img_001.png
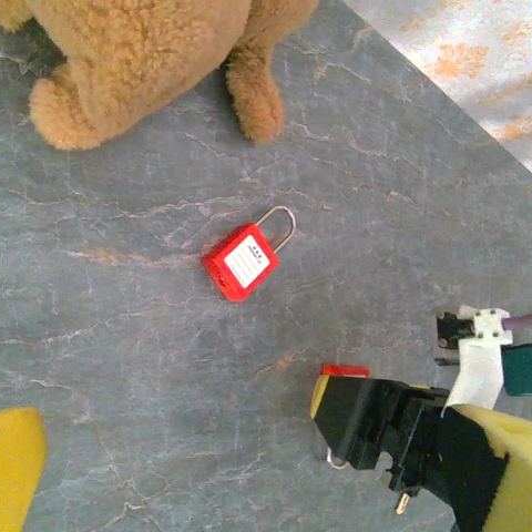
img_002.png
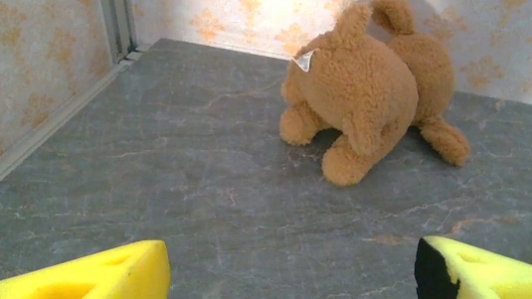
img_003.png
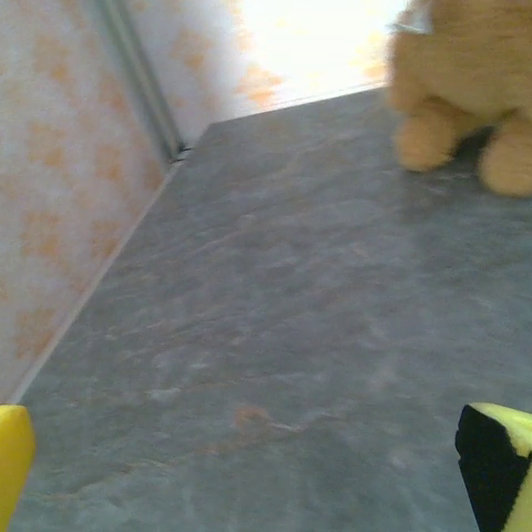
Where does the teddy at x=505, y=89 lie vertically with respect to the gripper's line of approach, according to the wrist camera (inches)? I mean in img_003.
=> 2.2 inches up.
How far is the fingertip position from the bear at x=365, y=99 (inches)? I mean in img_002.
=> 11.1 inches.
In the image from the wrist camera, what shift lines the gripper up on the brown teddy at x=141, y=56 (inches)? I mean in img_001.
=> 1.7 inches to the left, 2.9 inches up.
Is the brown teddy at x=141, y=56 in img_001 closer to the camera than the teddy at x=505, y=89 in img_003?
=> Yes.
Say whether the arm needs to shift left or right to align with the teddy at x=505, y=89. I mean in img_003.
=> Right.
